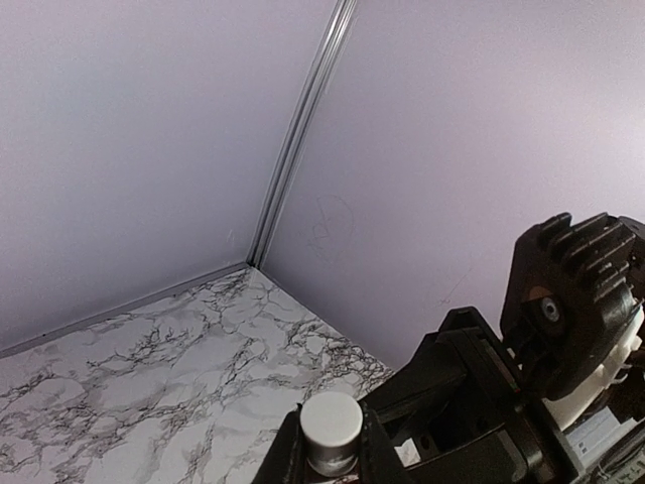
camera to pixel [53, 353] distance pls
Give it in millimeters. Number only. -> 401
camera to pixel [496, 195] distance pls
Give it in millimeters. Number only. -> 554
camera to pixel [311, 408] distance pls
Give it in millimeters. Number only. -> 79
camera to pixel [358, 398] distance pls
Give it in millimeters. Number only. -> 582
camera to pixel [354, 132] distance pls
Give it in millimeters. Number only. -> 674
